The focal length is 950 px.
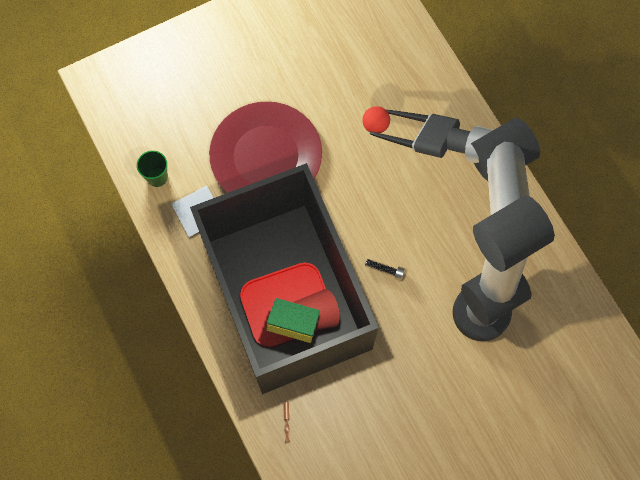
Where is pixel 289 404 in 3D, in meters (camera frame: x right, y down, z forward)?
(-0.066, 0.355, 2.049)

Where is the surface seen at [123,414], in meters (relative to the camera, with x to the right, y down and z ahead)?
(-0.547, 0.486, 2.640)

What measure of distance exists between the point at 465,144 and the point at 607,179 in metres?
1.085

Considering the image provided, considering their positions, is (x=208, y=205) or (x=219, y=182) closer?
(x=208, y=205)

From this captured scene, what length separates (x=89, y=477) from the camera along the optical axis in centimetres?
258.7

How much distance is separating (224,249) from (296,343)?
0.272 metres

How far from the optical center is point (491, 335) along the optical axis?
6.763 feet

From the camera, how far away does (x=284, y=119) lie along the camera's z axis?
224.4 cm

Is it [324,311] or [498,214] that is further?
[324,311]

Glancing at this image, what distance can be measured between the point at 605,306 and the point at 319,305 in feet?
2.123

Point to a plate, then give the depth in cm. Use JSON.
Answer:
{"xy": [262, 144], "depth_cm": 223.2}

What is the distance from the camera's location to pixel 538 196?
7.213ft

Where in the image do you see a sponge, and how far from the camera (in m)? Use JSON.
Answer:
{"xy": [293, 320], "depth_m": 1.943}

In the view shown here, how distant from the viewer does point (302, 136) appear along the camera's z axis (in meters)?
2.232

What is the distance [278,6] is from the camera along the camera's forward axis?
2.351m

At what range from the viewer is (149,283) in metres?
2.756

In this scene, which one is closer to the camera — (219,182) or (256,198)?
(256,198)

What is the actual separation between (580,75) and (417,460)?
59.04 inches

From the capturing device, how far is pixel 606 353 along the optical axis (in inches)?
82.11
